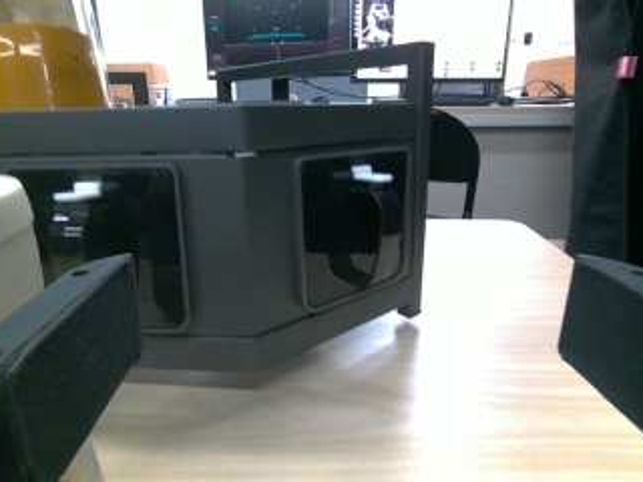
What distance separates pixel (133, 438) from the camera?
20.2 centimeters

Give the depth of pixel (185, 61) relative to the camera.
383.1 centimeters

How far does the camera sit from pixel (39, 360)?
6.1 centimeters

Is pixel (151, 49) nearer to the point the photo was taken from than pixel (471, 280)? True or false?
false

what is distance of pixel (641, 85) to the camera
117.7 centimeters

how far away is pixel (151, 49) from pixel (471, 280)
422.9 centimeters

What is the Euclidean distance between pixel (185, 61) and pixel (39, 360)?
426.1 centimeters

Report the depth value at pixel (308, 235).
20.9 centimeters

